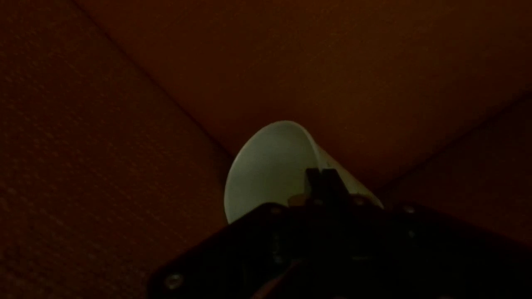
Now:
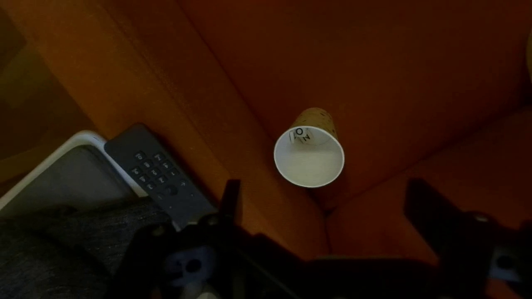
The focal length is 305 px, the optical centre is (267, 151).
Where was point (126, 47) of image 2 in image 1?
out of view
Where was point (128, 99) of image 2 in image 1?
out of view
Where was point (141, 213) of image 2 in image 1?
out of view
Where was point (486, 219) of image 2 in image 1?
on the gripper
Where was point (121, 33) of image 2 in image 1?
out of view
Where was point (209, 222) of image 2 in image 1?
on the gripper
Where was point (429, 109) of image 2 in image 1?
[511, 32]
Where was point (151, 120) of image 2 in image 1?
out of view
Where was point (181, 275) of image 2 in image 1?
on the gripper
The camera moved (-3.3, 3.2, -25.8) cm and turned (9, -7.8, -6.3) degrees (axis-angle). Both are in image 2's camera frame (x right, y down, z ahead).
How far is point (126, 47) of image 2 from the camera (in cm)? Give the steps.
Match in image 1: out of view, so can't triangulate
Depth by eye ≈ 27.1 cm
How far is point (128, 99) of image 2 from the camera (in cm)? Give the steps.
Match in image 1: out of view, so can't triangulate
Depth by eye ≈ 27.8 cm
